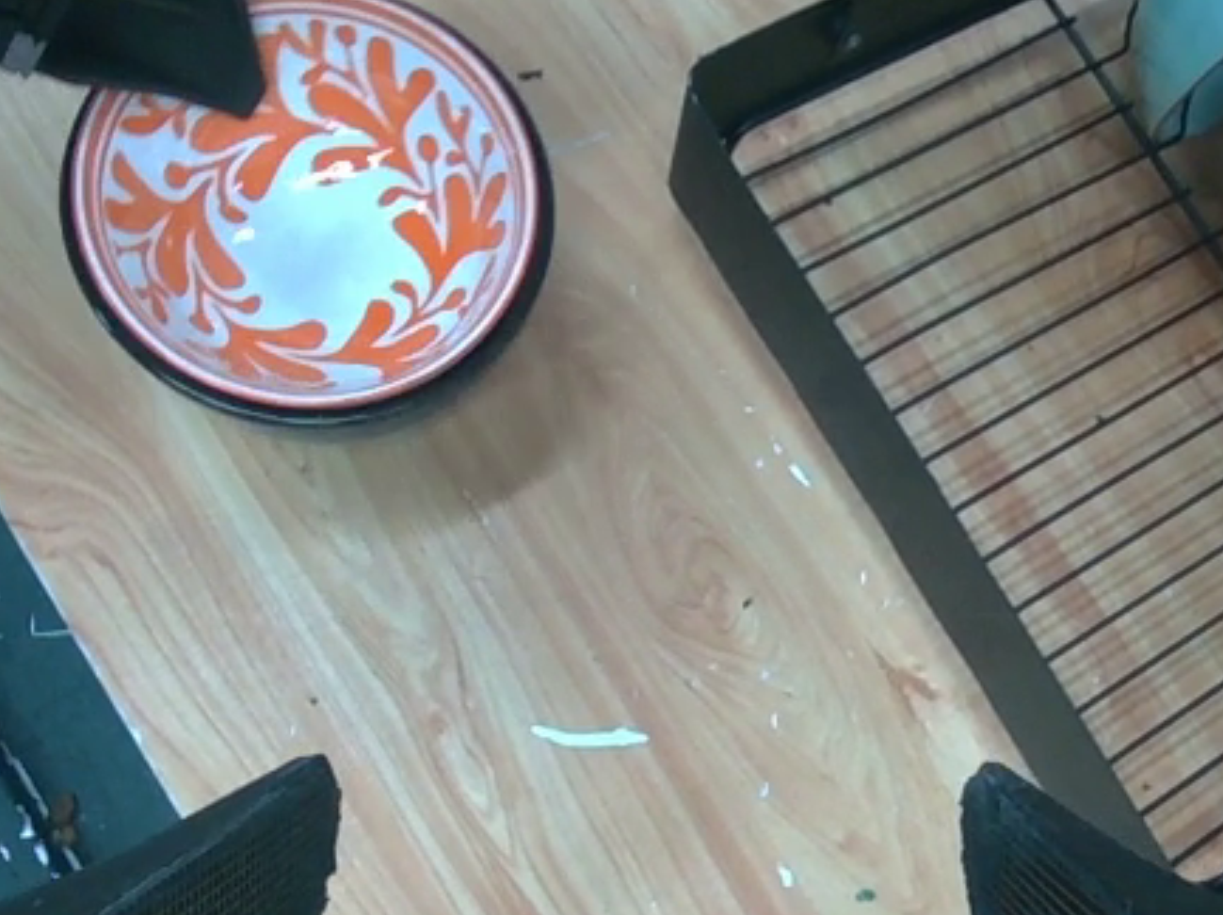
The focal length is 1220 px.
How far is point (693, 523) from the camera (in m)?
0.38
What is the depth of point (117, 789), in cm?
34.4
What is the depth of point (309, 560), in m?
0.36
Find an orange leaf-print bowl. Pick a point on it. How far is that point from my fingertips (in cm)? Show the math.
Where the fingertips would meet: pixel (646, 788), depth ≈ 14.9 cm
Orange leaf-print bowl: pixel (303, 238), depth ≈ 35.1 cm
Ahead = object depth − fingertip depth = 35.1 − 14.9 = 20.2 cm
Right of the fingertips ≈ -10.7 cm
Down from the fingertips ≈ -13.2 cm
Total distance = √(ahead² + right² + down²) = √(20.2² + (-10.7)² + (-13.2)²) = 26.4 cm
